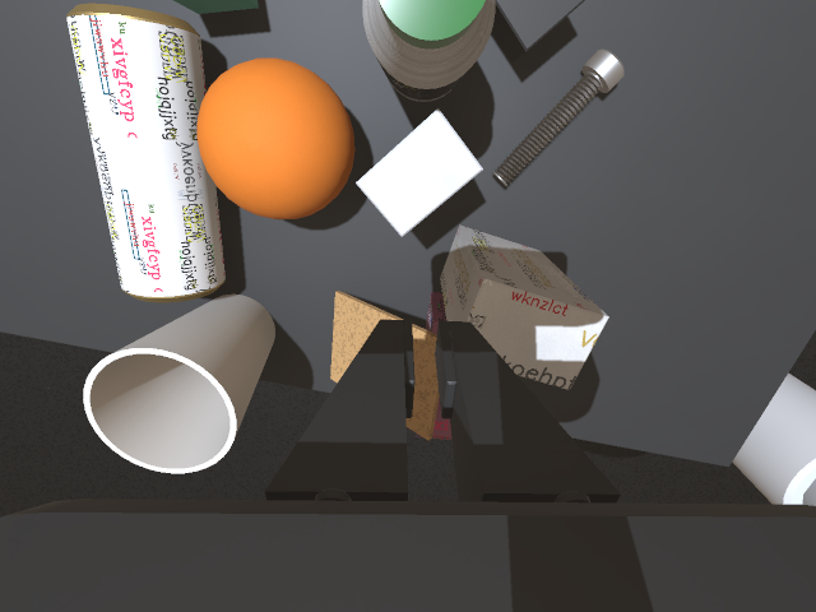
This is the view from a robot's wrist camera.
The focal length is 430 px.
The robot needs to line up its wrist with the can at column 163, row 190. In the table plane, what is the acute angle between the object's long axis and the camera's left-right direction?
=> 86 degrees.
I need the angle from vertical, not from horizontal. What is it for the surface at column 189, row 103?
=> 20 degrees.
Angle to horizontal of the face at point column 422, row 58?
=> 70 degrees.
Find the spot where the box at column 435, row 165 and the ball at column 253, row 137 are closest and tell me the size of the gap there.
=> 0.8cm.
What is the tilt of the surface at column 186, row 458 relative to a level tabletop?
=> 84 degrees.
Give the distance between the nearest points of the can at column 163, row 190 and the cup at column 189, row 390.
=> 0.8cm.
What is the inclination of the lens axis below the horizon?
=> 68 degrees.
